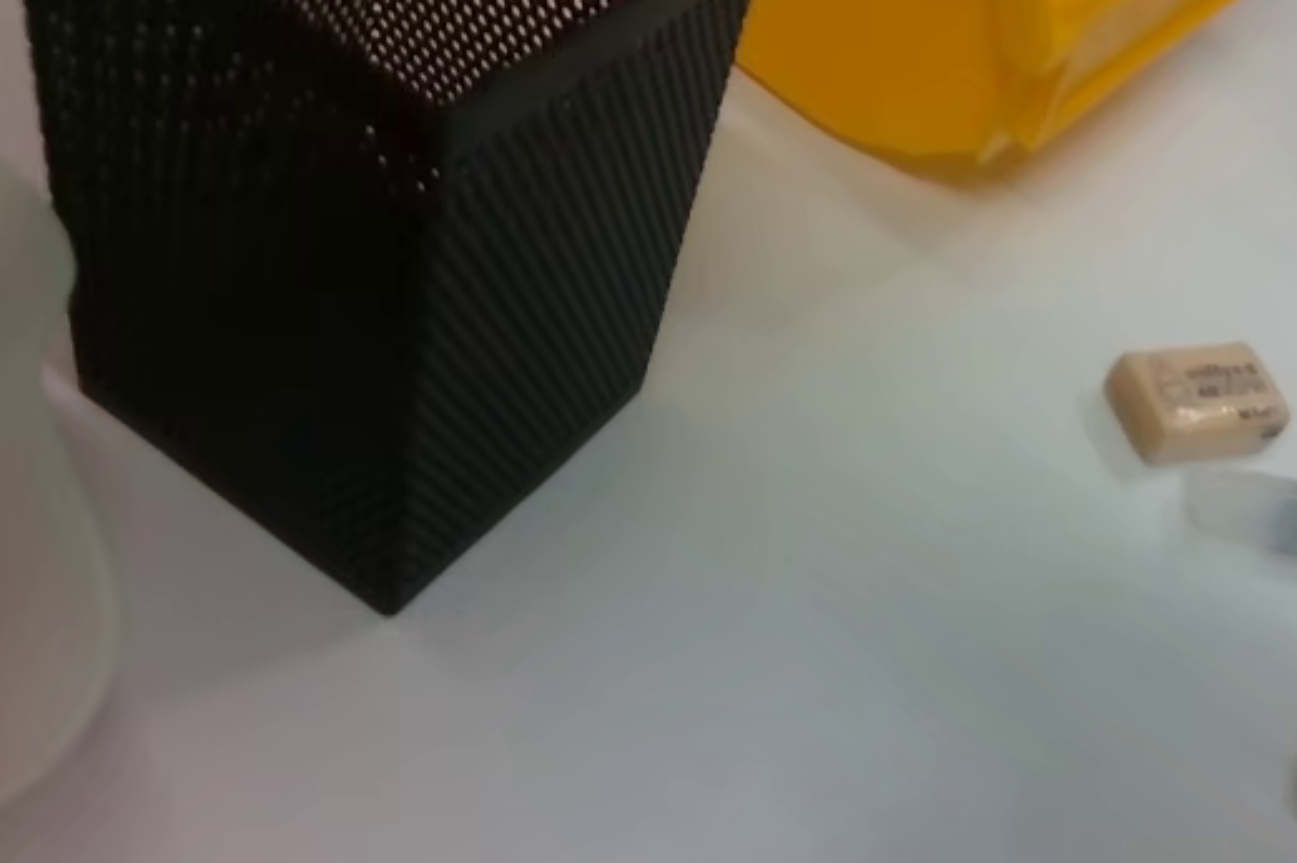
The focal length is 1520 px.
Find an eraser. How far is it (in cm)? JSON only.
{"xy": [1190, 405], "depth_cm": 31.4}
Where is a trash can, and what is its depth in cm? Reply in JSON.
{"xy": [382, 79], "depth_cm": 17.5}
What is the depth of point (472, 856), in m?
0.234
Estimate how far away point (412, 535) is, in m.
0.240
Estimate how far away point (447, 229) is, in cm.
19.0
